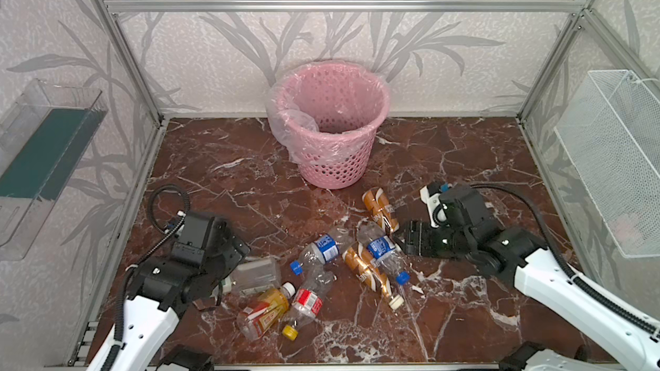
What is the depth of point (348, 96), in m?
1.062
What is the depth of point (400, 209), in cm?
102.6
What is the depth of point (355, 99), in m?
1.048
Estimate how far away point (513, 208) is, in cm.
102.5
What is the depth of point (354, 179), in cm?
103.9
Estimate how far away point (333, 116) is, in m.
1.122
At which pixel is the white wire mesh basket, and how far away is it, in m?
(635, 188), 0.817 m
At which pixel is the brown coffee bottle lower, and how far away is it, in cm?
(355, 256), 87.3 cm
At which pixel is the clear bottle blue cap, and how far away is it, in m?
(325, 249), 0.890 m
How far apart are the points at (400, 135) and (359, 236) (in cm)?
37.8
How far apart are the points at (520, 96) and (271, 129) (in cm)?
82.2
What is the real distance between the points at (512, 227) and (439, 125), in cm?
65.4
